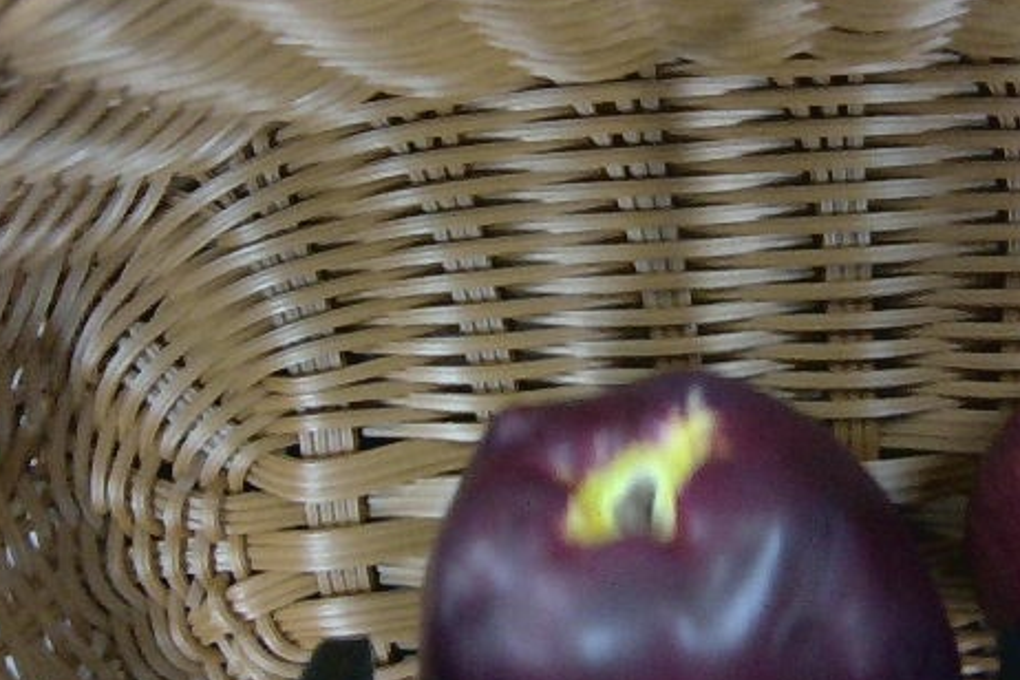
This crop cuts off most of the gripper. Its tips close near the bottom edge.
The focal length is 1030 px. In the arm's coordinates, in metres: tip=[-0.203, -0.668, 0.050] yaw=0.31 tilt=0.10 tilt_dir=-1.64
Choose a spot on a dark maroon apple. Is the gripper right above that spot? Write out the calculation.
Dark maroon apple: at (689, 641)
Going straight down, the gripper lands at: (680, 656)
Offset right in the picture ≈ 0.001 m
Offset up in the picture ≈ 0.017 m
Picture right, in the arm's axes = (cos(yaw), sin(yaw)) = (cos(0.31), sin(0.31)) = (0.952, 0.305)
Picture up, in the arm's axes = (-sin(yaw), cos(yaw)) = (-0.305, 0.952)
Move = offset right × picture right + offset up × picture up = 0.001 × (0.952, 0.305) + 0.017 × (-0.305, 0.952) = (-0.004, 0.016) m
Target = tip + move = (-0.203, -0.668) + (-0.004, 0.016) = (-0.207, -0.652) m
Distance to move = √((-0.004)² + 0.016²) = 0.016 m
Lined up (within 0.02 m)? 0.016 < 0.02, so yes
